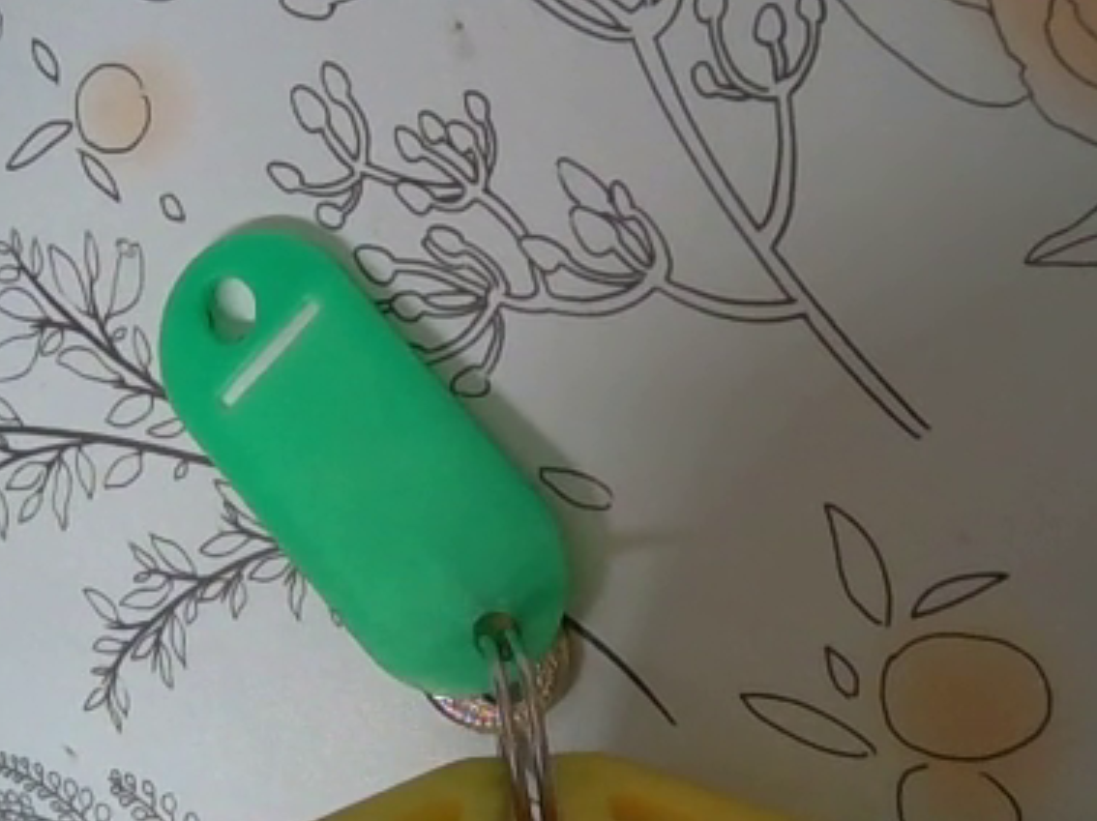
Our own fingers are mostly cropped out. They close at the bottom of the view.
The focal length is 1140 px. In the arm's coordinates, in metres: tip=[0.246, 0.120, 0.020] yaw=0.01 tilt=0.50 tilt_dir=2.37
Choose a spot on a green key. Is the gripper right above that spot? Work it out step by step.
Green key: at (367, 468)
Spot straight below the gripper: (572, 755)
Error right in the picture ≈ -0.017 m
Error up in the picture ≈ 0.026 m
Picture right, in the arm's axes = (cos(yaw), sin(yaw)) = (cos(0.01), sin(0.01)) = (1.000, 0.010)
Picture up, in the arm's axes = (-sin(yaw), cos(yaw)) = (-0.010, 1.000)
Move = error right · picture right + error up · picture up = -0.017 · (1.000, 0.010) + 0.026 · (-0.010, 1.000) = (-0.017, 0.026) m
New position = tip + move = (0.246, 0.120) + (-0.017, 0.026) = (0.229, 0.146) m
Distance to move = √((-0.017)² + 0.026²) = 0.031 m
Lined up (within 0.02 m)? 0.031 ≥ 0.02, so no
